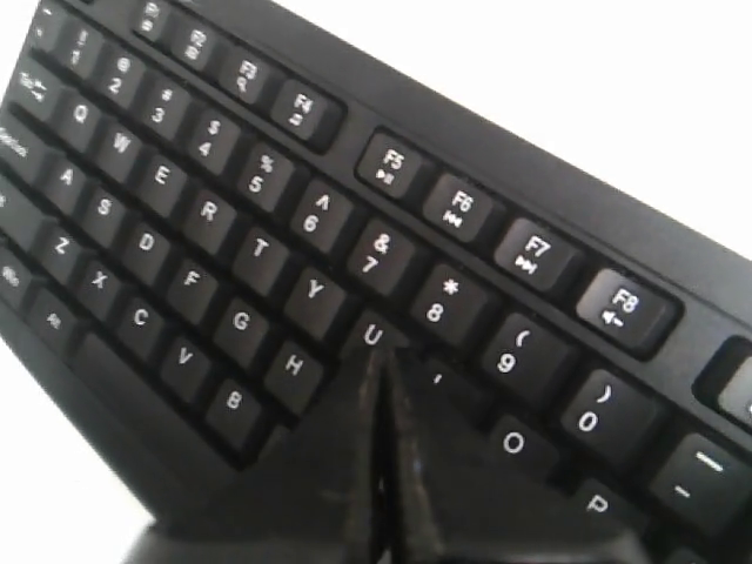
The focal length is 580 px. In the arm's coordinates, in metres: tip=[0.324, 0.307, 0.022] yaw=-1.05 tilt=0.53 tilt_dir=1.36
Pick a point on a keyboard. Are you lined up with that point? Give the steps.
Keyboard: at (241, 205)
Going straight down, the gripper lands at: (407, 404)
Offset right in the image ~ -0.050 m
Offset up in the image ~ 0.047 m
Image right, in the arm's axes = (cos(yaw), sin(yaw)) = (cos(-1.05), sin(-1.05)) = (0.498, -0.867)
Image up, in the arm's axes = (-sin(yaw), cos(yaw)) = (0.867, 0.498)
Move = offset right * image right + offset up * image up = -0.050 * (0.498, -0.867) + 0.047 * (0.867, 0.498) = (0.016, 0.067) m
Goal = tip + move = (0.324, 0.307) + (0.016, 0.067) = (0.340, 0.374) m
Distance to move = sqrt(0.016**2 + 0.067**2) = 0.069 m
Lined up (within 0.02 m)? 0.069 >= 0.02, so no
